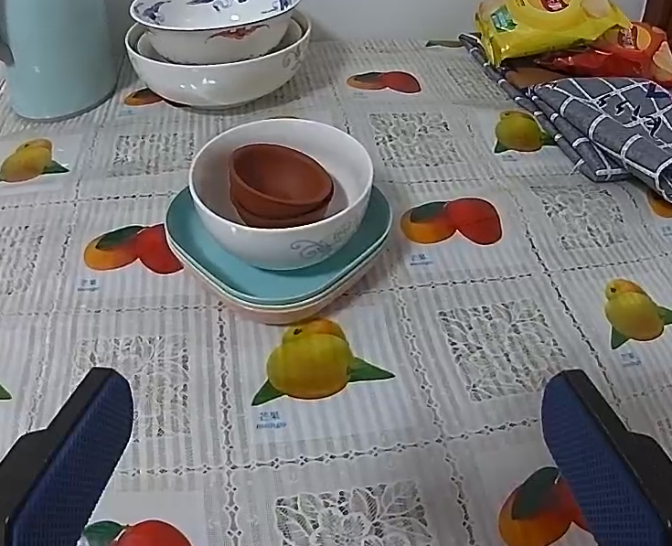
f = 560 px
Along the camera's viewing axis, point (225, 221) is 329 mm out.
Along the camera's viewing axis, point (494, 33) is 598 mm out.
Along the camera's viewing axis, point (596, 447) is 91 mm out.
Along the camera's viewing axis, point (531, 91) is 559 mm out.
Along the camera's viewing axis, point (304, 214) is 364 mm out.
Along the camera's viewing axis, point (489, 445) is 313 mm out.
